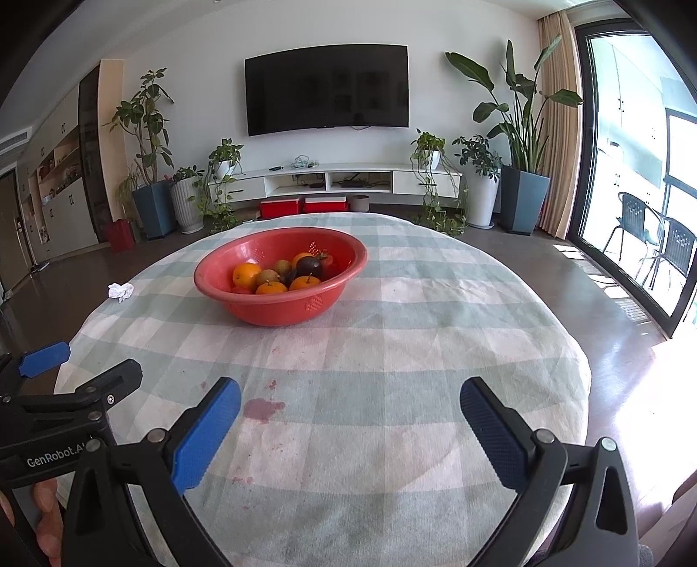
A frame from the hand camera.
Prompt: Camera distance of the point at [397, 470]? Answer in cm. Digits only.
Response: 15.0

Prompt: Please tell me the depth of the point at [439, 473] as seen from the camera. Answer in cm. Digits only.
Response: 14.5

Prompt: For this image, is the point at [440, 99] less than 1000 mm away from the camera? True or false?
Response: false

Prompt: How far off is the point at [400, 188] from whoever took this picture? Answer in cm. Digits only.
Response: 184.6

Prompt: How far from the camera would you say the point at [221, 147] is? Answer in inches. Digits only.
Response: 69.9

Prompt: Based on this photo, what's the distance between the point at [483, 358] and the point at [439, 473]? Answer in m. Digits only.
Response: 0.122

